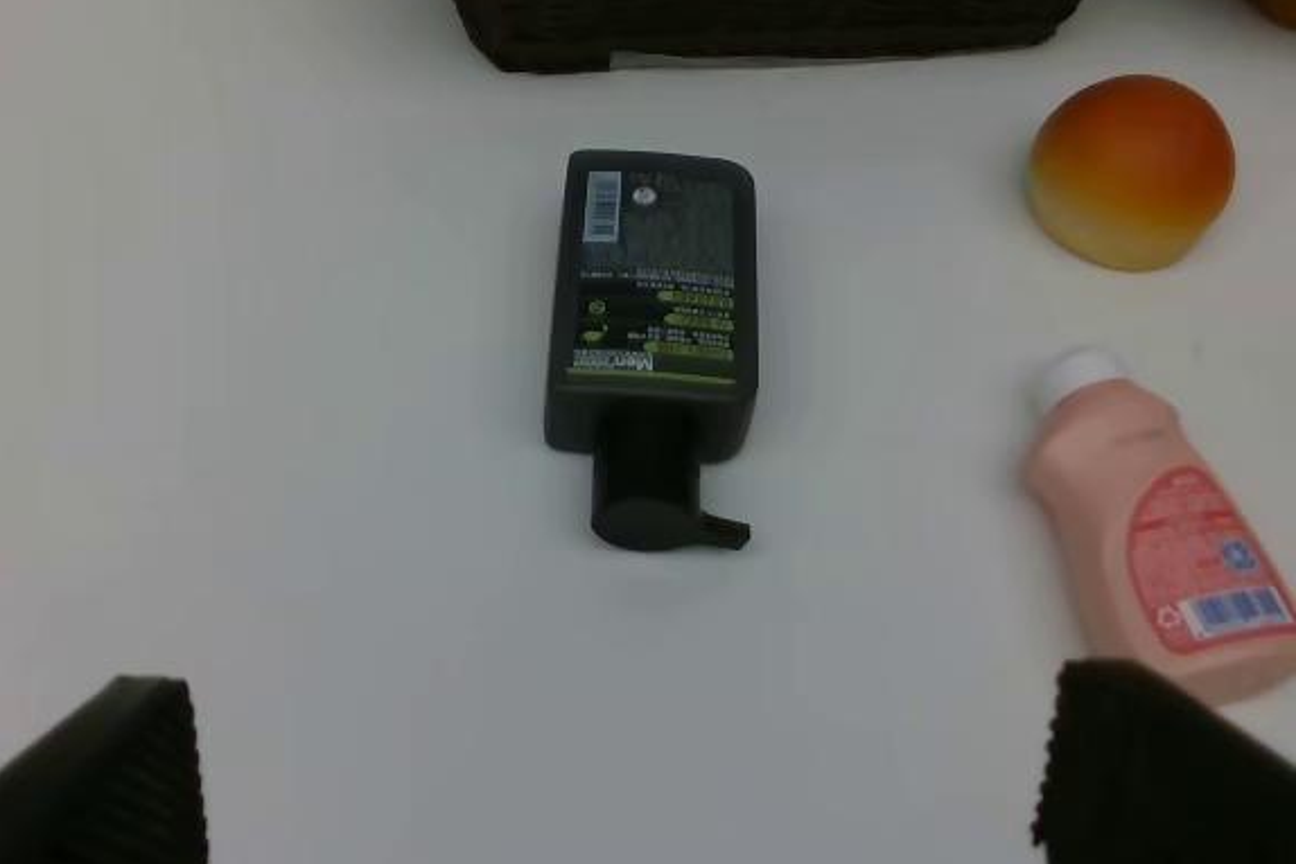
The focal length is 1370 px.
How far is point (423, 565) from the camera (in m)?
0.40
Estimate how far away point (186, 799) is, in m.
0.12
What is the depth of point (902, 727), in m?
0.39
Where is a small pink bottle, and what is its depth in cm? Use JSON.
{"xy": [1177, 585], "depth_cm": 37.6}
